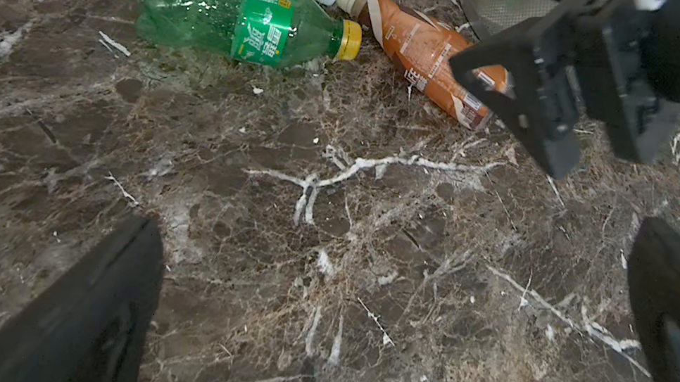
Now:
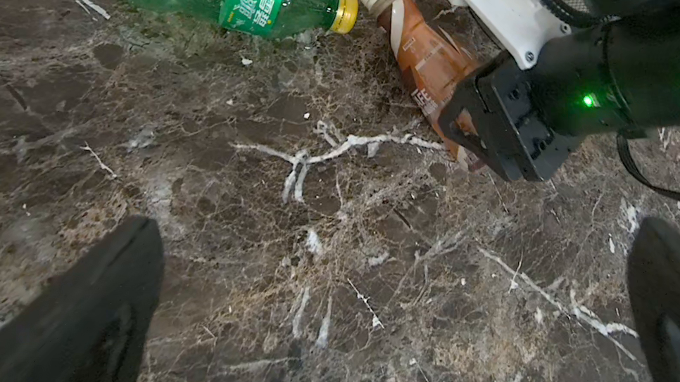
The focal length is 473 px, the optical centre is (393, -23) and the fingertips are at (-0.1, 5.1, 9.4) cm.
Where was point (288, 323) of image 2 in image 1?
[301, 341]
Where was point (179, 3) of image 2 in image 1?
[193, 38]
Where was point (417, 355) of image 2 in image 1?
[428, 372]
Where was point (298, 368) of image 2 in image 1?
out of view
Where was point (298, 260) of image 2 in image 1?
[310, 280]
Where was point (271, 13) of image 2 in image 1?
[278, 43]
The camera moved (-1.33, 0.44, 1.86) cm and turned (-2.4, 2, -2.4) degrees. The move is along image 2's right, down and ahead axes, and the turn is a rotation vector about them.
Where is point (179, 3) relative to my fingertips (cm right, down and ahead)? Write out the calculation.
Match in image 1: (193, 38)
Lens distortion: small
With the camera's turn undone = (193, 38) rotated by (2.4, -2, 2.4) degrees = (172, 10)
Shift in x = 172 - 179 = -7 px, too small to triangulate
Depth ~ 30.7 cm
Right of the camera = (x - centre x) * depth / focal length = (179 - 393) * 30.7 / 473 = -13.9 cm
Down from the camera = (y - centre y) * depth / focal length = (3 - (-23)) * 30.7 / 473 = 1.7 cm
Offset = (right, down, depth) - fingertips = (-13.9, 1.7, 30.7) - (-0.1, 5.1, 9.4) = (-13.8, -3.4, 21.3) cm
Between the fingers? no
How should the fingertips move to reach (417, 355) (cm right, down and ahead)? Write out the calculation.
Match in image 1: (428, 372)
Lens distortion: small
With the camera's turn undone = (428, 372) rotated by (2.4, -2, 2.4) degrees = (395, 340)
Shift in x = 395 - 417 = -22 px
Pixels from centre = 395 - 393 = 2 px
Depth = (focal length * move right - pixels from centre * move ahead) / shift = (473 * (-1.33) - 2 * 1.86) / (-22) = (-629.09 - 3.72) / (-22) = -632.81 / (-22) = 28.8 cm
Right of the camera ~ 1.5 cm
Down from the camera ~ 21.6 cm
Offset = (right, down, depth) - fingertips = (1.5, 21.6, 28.8) - (-0.1, 5.1, 9.4) = (1.6, 16.5, 19.4) cm
Between the fingers? no
